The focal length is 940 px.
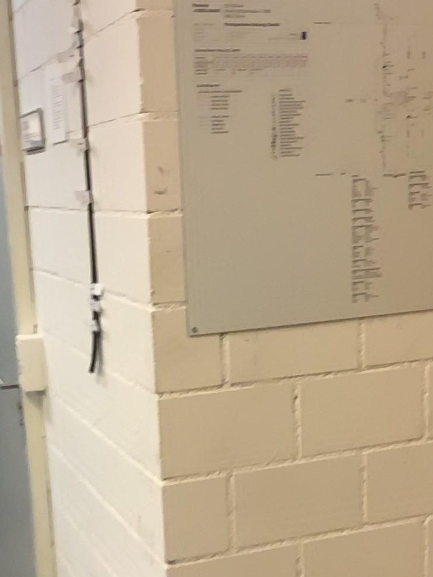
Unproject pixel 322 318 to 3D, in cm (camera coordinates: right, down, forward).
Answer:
(18, 5, 164)

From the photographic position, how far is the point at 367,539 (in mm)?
1722

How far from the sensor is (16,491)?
2.54m

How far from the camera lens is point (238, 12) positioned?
4.97 ft

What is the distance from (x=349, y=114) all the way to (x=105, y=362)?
61 centimetres

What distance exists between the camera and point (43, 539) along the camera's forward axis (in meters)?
2.41

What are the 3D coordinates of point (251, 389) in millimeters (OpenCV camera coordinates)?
(59, 170, 1594)

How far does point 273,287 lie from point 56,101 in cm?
66

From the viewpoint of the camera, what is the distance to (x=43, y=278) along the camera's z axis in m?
2.15

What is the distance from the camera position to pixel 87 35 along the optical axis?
1.65m

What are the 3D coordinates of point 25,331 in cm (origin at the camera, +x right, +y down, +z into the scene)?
(-47, 10, 229)

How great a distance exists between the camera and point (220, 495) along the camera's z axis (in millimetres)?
1588

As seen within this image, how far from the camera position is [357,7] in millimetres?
1600

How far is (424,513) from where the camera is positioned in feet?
5.81
